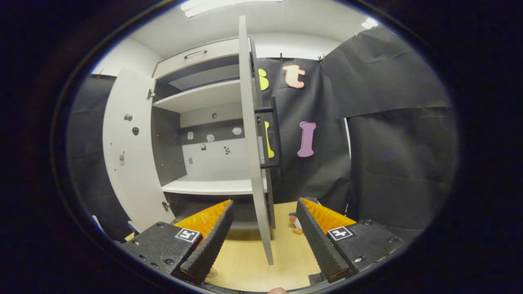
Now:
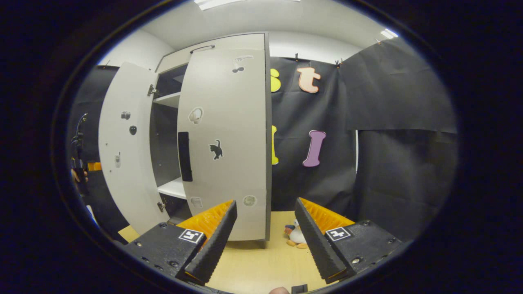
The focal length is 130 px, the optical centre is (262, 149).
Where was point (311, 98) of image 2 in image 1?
[298, 93]
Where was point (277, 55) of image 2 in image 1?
[263, 56]
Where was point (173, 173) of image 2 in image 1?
[176, 173]
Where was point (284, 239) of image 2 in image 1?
[290, 229]
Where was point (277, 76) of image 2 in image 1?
[264, 76]
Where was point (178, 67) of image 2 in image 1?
[173, 72]
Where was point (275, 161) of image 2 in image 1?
[271, 155]
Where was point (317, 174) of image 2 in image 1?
[313, 164]
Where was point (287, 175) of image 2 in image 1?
[284, 167]
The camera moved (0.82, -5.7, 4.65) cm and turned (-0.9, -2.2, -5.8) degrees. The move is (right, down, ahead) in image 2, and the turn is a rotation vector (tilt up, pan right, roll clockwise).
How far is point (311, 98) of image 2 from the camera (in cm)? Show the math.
Same point in image 1: (298, 93)
Lens distortion: too large to triangulate
Estimated depth ~ 84.8 cm
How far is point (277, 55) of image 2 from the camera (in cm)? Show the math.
Same point in image 1: (263, 56)
Lens distortion: too large to triangulate
Estimated depth ~ 88.2 cm
